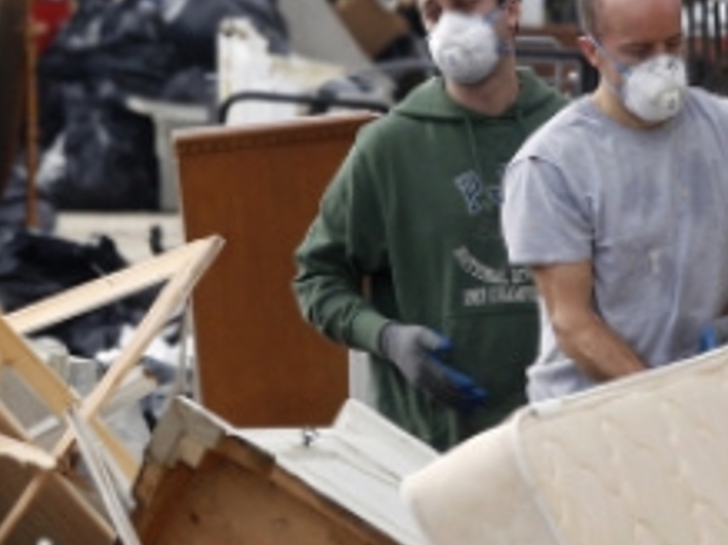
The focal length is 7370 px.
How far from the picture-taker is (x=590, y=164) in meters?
12.4

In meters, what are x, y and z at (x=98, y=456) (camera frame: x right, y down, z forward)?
(-0.43, 0.30, 11.86)

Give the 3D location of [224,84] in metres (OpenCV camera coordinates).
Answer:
(-0.58, -0.79, 30.83)

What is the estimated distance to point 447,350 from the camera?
13.6 metres

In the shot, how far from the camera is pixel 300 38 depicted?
38.6 meters

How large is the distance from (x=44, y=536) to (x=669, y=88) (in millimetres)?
1592

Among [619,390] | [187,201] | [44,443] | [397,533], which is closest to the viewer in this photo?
[619,390]

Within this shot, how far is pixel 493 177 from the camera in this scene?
542 inches

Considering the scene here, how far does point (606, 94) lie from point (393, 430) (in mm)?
921

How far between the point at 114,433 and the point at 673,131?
2.28 metres

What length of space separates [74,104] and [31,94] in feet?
10.3

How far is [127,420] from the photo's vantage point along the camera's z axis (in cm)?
1517

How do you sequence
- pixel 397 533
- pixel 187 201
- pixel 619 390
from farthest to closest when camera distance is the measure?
1. pixel 187 201
2. pixel 397 533
3. pixel 619 390

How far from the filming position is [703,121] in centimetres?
1261

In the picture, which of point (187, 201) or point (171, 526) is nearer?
point (171, 526)

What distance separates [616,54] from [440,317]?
1551 mm

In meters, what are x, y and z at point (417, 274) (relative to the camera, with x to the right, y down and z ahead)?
(0.10, 0.00, 13.88)

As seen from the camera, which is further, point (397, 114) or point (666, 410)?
point (397, 114)

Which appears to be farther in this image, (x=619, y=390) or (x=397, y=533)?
(x=397, y=533)

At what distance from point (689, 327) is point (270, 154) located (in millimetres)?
5382

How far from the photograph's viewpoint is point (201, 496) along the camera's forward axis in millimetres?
12454

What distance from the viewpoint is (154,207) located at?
34.7m

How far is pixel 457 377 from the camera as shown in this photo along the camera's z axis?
44.2ft
